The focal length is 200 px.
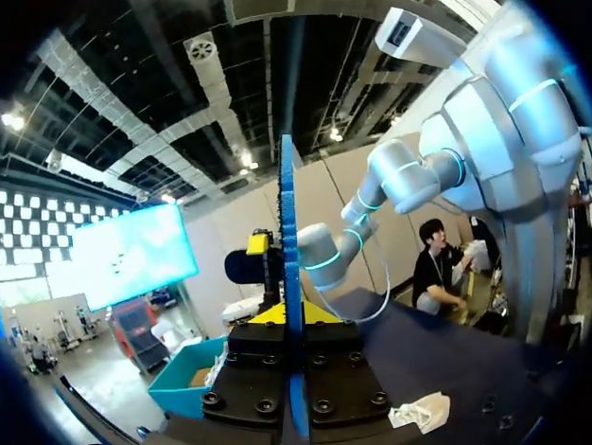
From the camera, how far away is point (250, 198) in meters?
2.44

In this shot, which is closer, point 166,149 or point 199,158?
point 166,149

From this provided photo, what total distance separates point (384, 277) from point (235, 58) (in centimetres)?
498.6

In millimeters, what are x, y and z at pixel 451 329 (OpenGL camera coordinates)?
(452, -307, -385)

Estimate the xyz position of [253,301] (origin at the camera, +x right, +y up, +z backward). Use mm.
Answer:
(-441, -827, -1952)

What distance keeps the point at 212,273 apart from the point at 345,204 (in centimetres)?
191.1

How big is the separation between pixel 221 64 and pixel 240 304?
182.40 inches

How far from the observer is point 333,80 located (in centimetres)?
444.4

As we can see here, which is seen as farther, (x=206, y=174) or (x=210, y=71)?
(x=206, y=174)

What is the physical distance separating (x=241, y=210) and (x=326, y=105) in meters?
4.93

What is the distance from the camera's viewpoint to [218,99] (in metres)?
3.85

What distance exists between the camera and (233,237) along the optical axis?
244.4cm

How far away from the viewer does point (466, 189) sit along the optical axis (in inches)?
18.75

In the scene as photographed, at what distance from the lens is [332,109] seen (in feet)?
18.62

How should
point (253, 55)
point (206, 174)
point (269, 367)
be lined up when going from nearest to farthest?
point (269, 367)
point (253, 55)
point (206, 174)

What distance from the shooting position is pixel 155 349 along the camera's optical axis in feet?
6.58

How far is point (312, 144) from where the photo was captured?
713.3 centimetres
